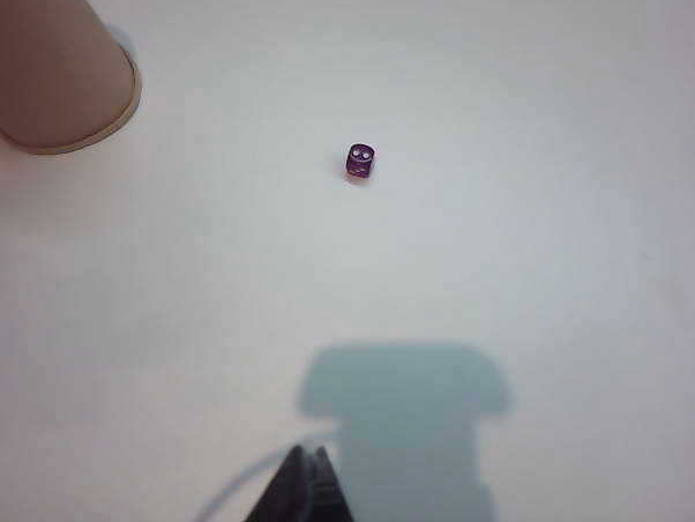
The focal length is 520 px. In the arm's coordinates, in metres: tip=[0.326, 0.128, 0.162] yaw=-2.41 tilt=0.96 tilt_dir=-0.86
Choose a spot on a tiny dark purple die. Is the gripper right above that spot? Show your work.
Tiny dark purple die: at (359, 158)
Spot straight below the gripper: (327, 461)
Error right in the image ≈ 0.010 m
Error up in the image ≈ 0.134 m
Image right, in the arm's axes = (cos(yaw), sin(yaw)) = (cos(-2.41), sin(-2.41)) = (-0.744, -0.668)
Image up, in the arm's axes = (-sin(yaw), cos(yaw)) = (0.668, -0.744)
Move = error right · image right + error up · image up = 0.010 · (-0.744, -0.668) + 0.134 · (0.668, -0.744) = (0.082, -0.106) m
New position = tip + move = (0.326, 0.128) + (0.082, -0.106) = (0.408, 0.022) m
Distance to move = √(0.082² + (-0.106)²) = 0.134 m
Lined up (within 0.02 m)? 0.134 ≥ 0.02, so no
